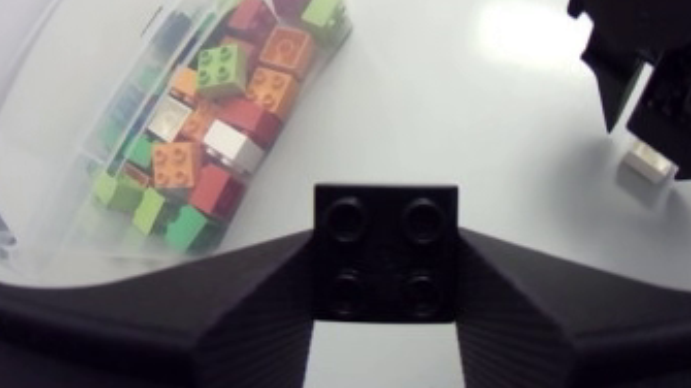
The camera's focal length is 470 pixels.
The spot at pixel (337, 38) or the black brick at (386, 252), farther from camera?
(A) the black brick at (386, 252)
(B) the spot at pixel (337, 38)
B
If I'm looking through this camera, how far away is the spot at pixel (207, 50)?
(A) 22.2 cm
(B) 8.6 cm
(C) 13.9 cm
A
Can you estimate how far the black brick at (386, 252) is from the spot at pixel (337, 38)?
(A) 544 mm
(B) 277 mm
B
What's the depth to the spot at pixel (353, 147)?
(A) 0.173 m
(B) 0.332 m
B
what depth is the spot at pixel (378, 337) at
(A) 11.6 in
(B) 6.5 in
A
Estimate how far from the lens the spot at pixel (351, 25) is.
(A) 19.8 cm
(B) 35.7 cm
B
